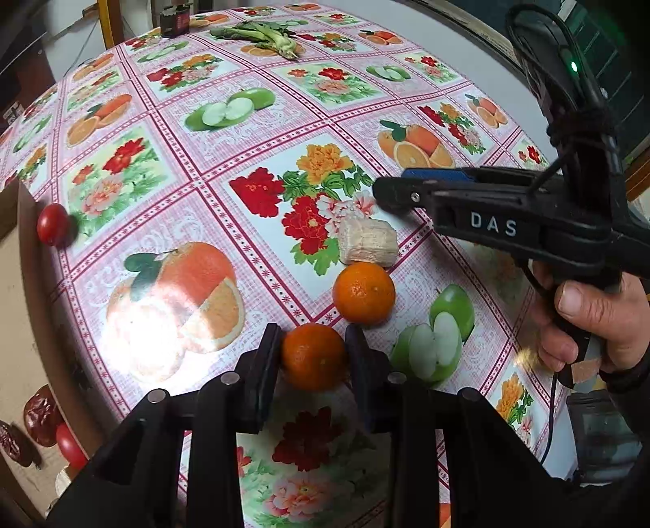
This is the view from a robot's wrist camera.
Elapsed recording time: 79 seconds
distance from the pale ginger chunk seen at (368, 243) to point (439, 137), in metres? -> Approx. 0.20 meters.
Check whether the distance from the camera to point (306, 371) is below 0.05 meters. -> No.
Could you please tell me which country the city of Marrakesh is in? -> Morocco
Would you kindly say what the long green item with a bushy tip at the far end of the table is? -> A green vegetable stalk
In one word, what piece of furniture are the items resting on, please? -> Table
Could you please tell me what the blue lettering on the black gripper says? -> The lettering is white; it says DAAS.
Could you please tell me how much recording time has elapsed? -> The elapsed recording time is 79 seconds.
